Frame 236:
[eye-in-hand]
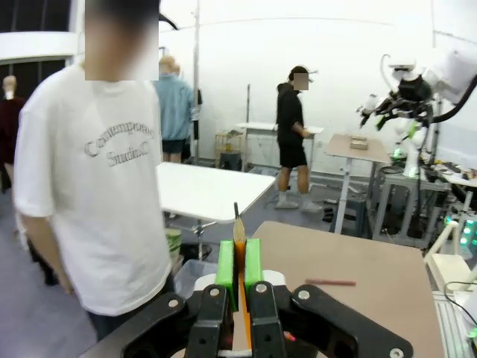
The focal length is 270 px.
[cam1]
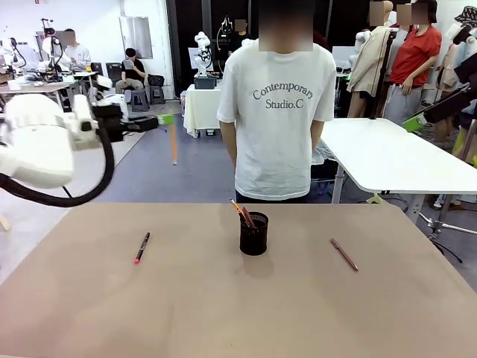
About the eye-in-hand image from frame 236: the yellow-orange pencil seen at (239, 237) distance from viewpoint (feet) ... 0.5
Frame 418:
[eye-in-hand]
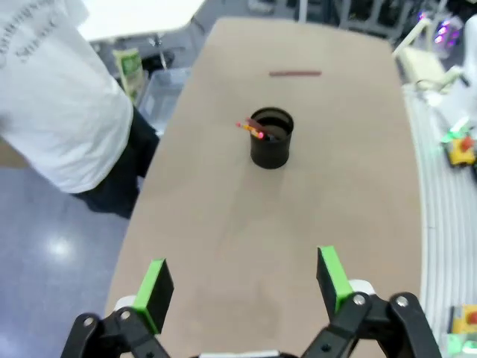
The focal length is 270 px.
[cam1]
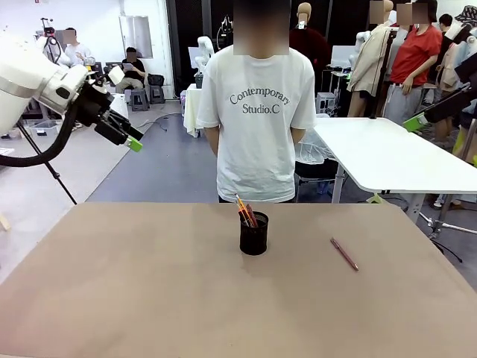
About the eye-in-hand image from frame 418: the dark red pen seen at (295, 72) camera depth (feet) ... 2.2
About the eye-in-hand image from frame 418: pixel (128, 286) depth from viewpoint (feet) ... 1.5
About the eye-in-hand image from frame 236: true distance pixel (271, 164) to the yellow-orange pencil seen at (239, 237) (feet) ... 14.4
